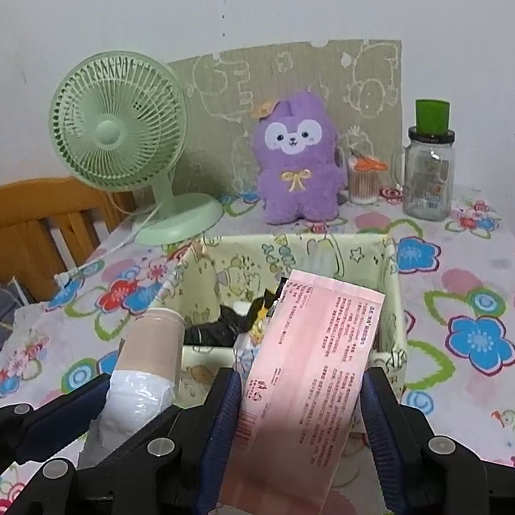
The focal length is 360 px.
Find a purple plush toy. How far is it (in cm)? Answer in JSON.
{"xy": [297, 161], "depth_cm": 52.4}
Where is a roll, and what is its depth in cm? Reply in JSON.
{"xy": [142, 383], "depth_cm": 13.0}
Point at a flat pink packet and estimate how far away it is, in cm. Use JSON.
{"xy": [309, 383], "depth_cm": 11.7}
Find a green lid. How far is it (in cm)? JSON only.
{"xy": [432, 117], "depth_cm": 44.6}
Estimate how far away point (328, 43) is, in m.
0.50
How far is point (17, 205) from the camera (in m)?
0.69
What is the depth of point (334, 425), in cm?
10.9
